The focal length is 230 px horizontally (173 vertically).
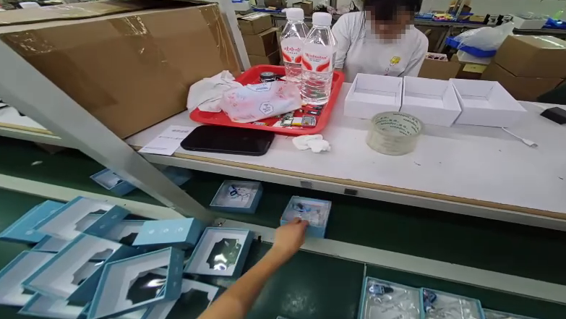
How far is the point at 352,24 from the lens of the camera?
2.469 ft

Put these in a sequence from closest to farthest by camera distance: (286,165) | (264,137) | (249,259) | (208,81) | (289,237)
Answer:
(286,165) < (264,137) < (208,81) < (289,237) < (249,259)

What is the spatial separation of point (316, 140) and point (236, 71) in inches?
13.73

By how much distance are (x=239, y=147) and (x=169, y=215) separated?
25.48 inches

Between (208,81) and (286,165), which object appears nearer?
(286,165)

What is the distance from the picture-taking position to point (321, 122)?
1.396 ft

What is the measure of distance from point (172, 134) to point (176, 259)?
0.438m

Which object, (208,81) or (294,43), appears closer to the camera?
(294,43)

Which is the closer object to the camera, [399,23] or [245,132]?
[245,132]

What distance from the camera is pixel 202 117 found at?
46.7 centimetres

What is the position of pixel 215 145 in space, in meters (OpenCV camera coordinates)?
(-0.124, -0.039, 0.466)

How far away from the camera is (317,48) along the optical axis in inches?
14.48

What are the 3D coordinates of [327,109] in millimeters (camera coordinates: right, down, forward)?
(94, -141, 456)

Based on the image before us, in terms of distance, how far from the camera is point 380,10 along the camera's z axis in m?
0.594

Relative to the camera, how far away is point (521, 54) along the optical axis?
52.97 inches

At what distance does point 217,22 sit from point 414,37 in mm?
780

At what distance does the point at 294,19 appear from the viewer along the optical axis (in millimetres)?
384

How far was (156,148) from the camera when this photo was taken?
452 mm

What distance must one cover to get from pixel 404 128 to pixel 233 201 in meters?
0.686

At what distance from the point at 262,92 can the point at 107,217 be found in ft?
2.294

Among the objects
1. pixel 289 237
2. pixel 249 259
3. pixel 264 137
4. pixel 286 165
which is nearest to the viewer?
pixel 286 165

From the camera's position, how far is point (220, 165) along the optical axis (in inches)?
16.55

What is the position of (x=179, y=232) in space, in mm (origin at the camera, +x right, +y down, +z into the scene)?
(-259, 244, 705)
